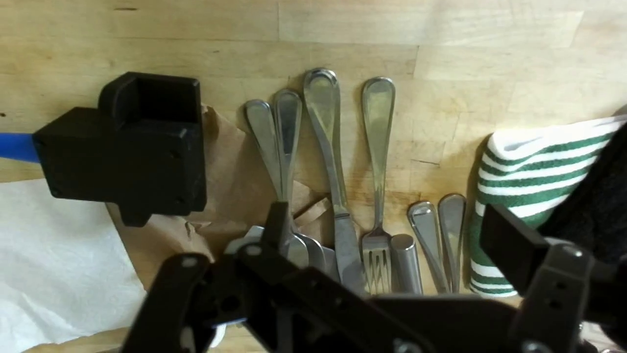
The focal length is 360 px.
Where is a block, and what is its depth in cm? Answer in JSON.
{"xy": [120, 151], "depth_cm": 21.0}
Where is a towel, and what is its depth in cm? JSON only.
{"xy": [529, 182], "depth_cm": 27.5}
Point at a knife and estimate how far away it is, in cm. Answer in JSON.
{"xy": [337, 182], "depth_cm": 27.8}
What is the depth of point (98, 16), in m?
0.21
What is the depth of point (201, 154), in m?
0.25
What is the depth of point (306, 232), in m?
0.30
